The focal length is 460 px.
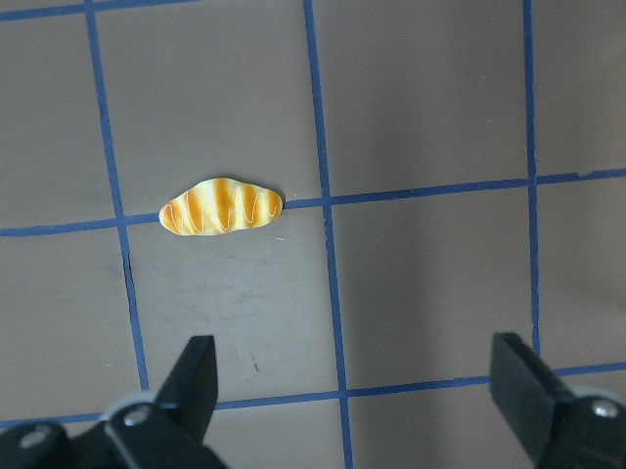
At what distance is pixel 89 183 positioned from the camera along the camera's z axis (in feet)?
1.713

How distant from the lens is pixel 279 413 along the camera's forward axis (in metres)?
0.565

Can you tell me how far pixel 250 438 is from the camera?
0.569 m

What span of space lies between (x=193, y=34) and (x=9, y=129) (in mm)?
234

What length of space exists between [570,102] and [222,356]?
503mm

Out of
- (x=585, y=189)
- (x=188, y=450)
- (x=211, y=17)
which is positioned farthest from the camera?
(x=585, y=189)

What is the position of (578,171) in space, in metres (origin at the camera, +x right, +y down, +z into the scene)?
(0.299, -0.072, 0.530)

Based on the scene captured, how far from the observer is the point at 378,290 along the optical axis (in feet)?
1.791

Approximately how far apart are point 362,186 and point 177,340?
28.7cm

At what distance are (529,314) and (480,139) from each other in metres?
0.219

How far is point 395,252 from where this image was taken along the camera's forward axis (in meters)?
0.540

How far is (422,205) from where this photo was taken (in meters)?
0.533

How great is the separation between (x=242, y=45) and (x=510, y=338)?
1.514ft

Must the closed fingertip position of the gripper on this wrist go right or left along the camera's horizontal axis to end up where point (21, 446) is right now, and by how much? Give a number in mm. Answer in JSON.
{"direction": "left", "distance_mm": 70}

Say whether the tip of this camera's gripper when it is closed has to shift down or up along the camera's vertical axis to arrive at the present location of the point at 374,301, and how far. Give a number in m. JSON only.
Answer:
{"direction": "down", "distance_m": 0.043}

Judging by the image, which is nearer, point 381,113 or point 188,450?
point 188,450

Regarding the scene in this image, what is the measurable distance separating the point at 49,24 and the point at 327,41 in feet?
0.998

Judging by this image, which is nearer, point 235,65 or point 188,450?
point 188,450

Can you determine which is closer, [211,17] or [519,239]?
[211,17]

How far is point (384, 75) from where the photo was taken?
1.678 feet

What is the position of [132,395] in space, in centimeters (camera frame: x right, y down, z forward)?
(-23.0, 19.8, 55.8)

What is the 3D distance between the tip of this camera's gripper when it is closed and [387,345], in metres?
0.414

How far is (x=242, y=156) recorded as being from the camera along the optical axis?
521 mm

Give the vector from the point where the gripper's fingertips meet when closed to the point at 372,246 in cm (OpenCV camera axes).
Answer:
(4.9, -2.3, 37.9)

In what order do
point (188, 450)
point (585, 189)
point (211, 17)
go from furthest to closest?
point (585, 189) → point (211, 17) → point (188, 450)

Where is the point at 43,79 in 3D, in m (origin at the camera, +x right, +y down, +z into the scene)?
(-0.308, -0.170, 0.505)

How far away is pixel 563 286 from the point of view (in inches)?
21.61
